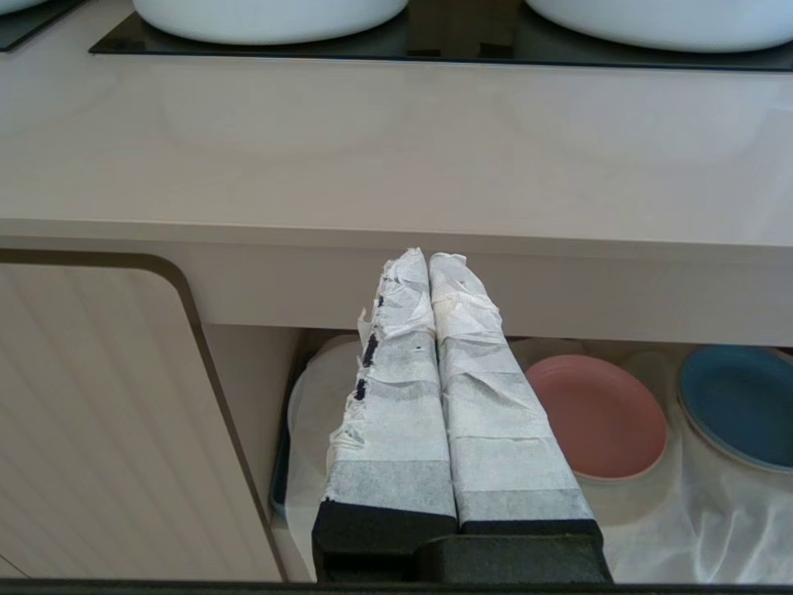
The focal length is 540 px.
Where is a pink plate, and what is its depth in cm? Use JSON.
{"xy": [600, 417], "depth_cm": 73.0}
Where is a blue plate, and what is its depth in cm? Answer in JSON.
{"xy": [757, 405], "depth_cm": 73.3}
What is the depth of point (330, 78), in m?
0.49
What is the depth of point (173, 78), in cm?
49.1
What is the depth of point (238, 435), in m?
0.53
